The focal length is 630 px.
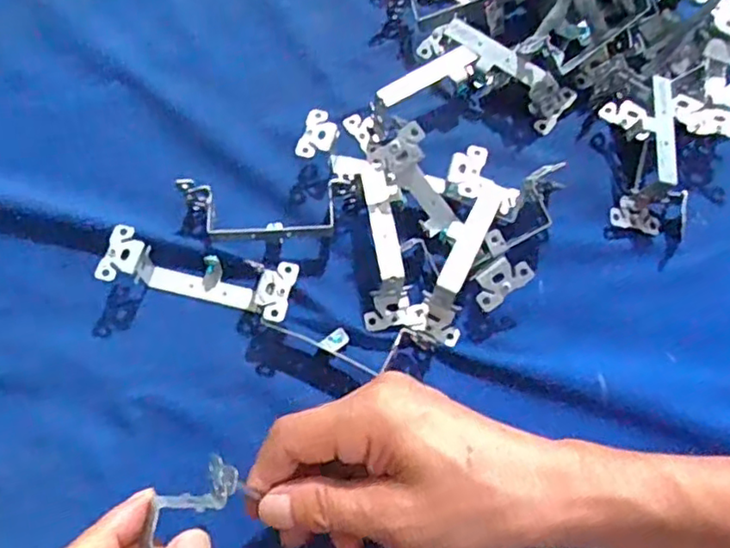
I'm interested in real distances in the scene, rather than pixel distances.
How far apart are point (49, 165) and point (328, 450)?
0.879ft

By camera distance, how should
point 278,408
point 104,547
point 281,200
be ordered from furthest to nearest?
point 281,200 > point 278,408 > point 104,547

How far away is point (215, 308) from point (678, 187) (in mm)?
270

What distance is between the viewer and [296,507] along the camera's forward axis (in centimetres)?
26.7

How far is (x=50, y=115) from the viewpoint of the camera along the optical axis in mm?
406

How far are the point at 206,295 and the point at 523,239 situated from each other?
18.5 cm

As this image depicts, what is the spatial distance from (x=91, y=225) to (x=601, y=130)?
31.3cm

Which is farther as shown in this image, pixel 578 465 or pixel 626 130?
pixel 626 130

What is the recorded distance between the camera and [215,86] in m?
0.41

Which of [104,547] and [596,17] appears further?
[596,17]

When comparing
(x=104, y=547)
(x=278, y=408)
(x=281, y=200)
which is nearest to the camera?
(x=104, y=547)

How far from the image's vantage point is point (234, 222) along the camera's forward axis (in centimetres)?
37.6

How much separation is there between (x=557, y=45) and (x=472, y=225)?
0.15 m

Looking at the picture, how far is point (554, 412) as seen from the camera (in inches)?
13.21

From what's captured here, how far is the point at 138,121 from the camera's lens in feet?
1.33

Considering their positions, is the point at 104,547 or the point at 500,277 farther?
the point at 500,277

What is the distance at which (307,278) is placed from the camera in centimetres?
36.0

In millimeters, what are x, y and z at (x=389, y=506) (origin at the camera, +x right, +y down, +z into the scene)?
(10, 93, 252)

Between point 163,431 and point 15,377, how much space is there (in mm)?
91

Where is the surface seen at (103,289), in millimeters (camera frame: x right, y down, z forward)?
(-151, 9, 359)

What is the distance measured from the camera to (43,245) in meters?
0.37

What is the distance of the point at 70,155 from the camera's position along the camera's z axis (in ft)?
1.30

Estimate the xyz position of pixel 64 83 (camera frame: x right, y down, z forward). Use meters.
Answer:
(-0.200, -0.127, 0.413)
